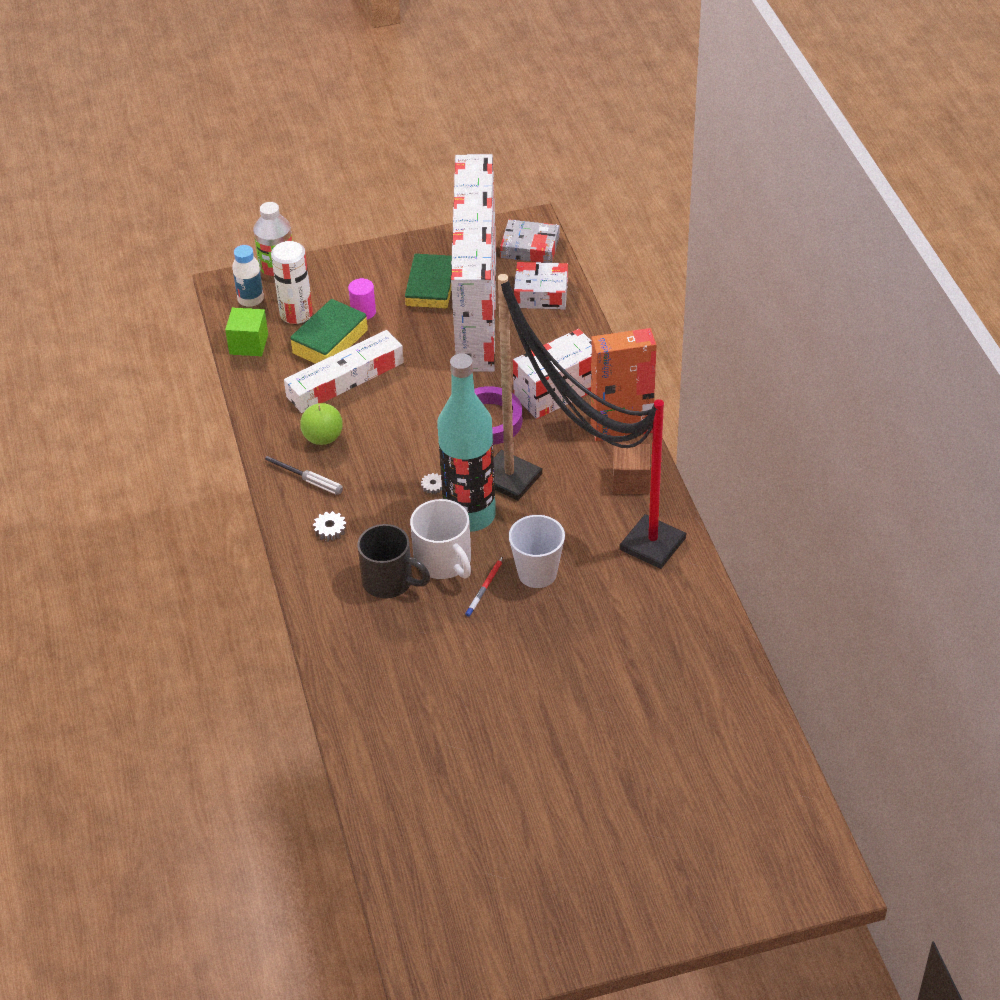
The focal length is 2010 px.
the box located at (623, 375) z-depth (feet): 9.6
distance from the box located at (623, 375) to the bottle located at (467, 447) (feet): 1.0
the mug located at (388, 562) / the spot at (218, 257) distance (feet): 6.8
